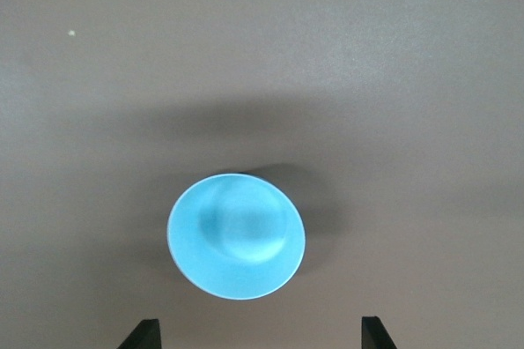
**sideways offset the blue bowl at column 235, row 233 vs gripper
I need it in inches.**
left 1.4 inches

